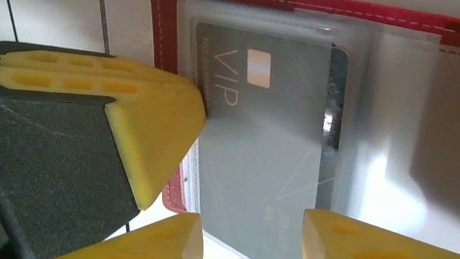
What's the along-axis gap between the gripper tips and the credit card at pixel [263, 134]?
=> Around 39 mm forward.
Which way is the credit card at pixel [263, 134] from the fingertips, left or right, and how far?
=> 4 mm to the right, more or less.
